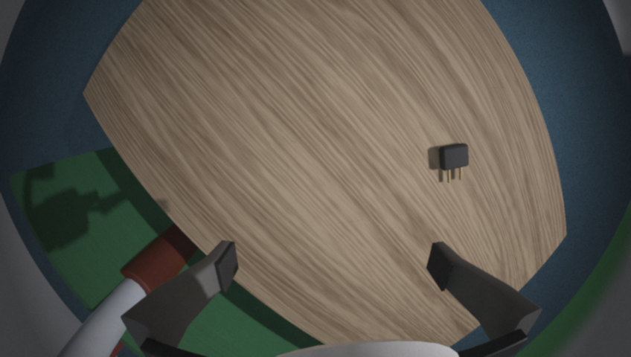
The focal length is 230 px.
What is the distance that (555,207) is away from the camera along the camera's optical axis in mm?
287

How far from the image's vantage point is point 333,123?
25.3cm

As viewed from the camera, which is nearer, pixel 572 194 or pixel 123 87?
pixel 123 87

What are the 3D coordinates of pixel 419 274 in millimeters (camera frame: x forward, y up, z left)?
(307, -144, -155)

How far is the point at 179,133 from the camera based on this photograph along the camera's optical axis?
252 millimetres

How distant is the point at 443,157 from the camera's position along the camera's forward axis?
25.0 cm

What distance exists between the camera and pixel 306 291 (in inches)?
12.19

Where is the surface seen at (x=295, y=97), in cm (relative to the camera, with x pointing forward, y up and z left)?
(24.5, 8.8, 2.2)

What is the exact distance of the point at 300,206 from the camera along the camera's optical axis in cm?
27.6

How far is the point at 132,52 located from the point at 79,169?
0.30m

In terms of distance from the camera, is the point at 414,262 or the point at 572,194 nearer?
the point at 414,262

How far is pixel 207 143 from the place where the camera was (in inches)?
10.08

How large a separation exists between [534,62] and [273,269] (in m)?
2.07

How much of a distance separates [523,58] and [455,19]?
5.412 feet

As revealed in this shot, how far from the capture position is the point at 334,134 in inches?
10.07

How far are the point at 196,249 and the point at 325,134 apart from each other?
440 millimetres

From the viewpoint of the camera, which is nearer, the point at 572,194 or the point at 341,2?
the point at 341,2
